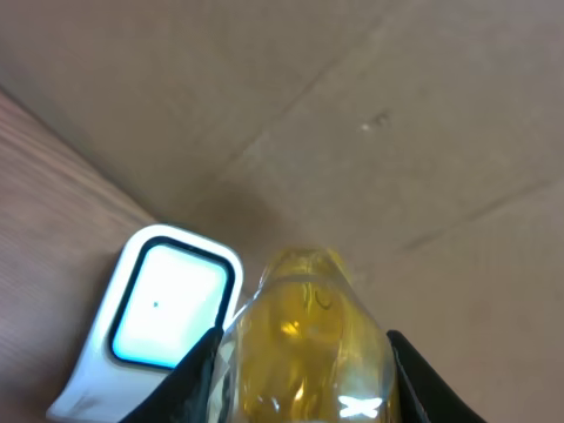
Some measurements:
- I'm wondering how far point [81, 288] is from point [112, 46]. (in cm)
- 18 cm
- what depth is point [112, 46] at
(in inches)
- 12 in
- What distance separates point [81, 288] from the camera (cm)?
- 30 cm
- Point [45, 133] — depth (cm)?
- 34 cm
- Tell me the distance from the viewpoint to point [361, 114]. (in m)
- 0.24 m
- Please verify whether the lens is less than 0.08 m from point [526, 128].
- No
